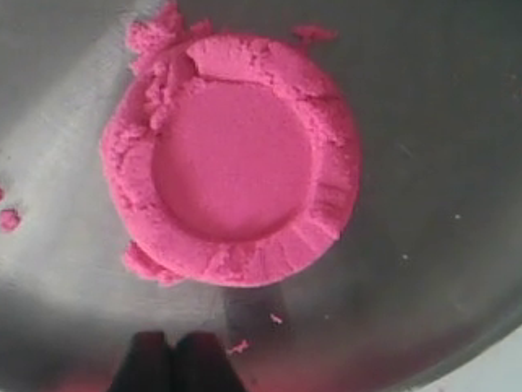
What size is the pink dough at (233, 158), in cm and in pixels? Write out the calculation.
Actual size ≈ 6.2 cm
Opposite edges: (106, 127), (357, 190)
Size in pixels = √((357 − 106)² + (190 − 127)²) = 259 px
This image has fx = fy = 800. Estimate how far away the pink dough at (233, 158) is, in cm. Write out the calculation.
Distance from the camera = focal length × actual size / size in pixels = 800 × 6.2 / 259 = 19.2 cm
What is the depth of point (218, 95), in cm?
19.4
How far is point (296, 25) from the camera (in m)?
0.214
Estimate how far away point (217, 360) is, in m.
0.106
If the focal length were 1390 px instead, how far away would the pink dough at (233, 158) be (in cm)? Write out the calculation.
Distance from the camera = focal length × actual size / size in pixels = 1390 × 6.2 / 259 = 33.3 cm
